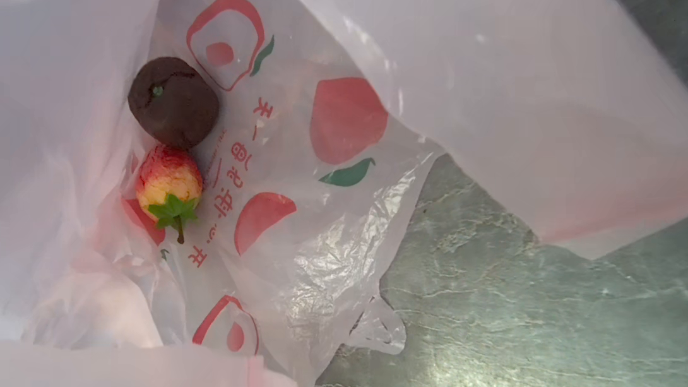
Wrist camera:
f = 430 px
Sweeping a ruler's edge bottom-to-top across the picture, which object does it meet first, the strawberry at pixel (170, 185) or the dark brown-purple fruit at pixel (173, 101)?
Answer: the strawberry
Rotate this image 180 degrees: would the dark brown-purple fruit at pixel (173, 101) then appear higher than the strawberry at pixel (170, 185)?
Answer: no
Swinging the camera to the right, is the strawberry at pixel (170, 185) lost from view earlier or later than the middle of the current shot?
Answer: earlier
